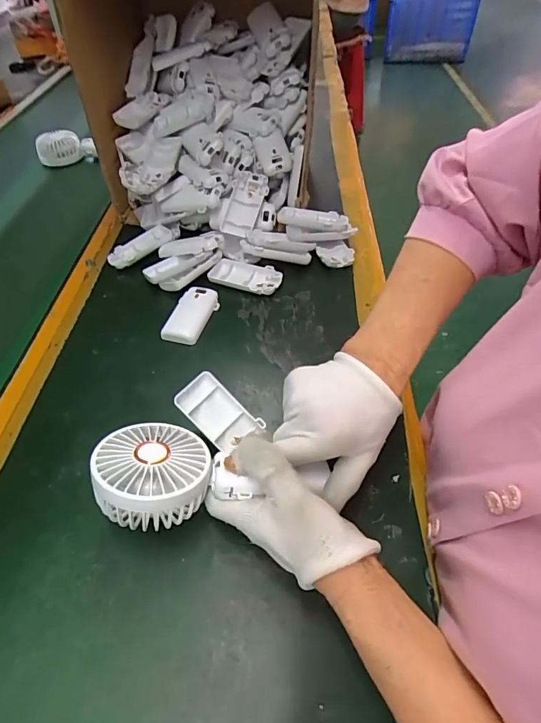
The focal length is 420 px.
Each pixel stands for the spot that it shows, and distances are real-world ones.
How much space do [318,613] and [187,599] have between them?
0.098m

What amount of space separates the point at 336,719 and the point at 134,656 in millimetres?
139

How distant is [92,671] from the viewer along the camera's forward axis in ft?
0.879

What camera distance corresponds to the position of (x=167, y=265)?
22.63 inches

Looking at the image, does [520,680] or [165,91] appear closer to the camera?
[520,680]

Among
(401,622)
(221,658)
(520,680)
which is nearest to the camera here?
(520,680)

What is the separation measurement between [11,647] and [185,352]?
1.032 feet

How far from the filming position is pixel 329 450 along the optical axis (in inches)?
12.19

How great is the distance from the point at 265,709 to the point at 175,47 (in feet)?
2.621

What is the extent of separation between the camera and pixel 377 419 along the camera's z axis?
1.068 ft

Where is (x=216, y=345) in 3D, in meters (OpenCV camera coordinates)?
(-0.064, -0.018, 0.496)

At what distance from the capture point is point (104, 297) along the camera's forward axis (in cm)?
55.2

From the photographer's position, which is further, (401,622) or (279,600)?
(279,600)

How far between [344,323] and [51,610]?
1.339 feet

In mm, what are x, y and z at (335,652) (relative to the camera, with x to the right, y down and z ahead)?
(44, 201, 285)

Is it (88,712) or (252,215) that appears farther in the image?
(252,215)

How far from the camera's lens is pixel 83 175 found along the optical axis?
2.882 feet

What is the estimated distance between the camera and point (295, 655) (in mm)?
283

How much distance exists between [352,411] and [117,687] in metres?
0.250

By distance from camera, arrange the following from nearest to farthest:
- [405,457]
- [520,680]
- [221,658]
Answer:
[520,680] → [221,658] → [405,457]

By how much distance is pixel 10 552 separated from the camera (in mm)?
319

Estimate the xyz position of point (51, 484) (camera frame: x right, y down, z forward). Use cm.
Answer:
(-19.9, 11.2, 36.4)

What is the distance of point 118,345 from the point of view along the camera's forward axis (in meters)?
0.494
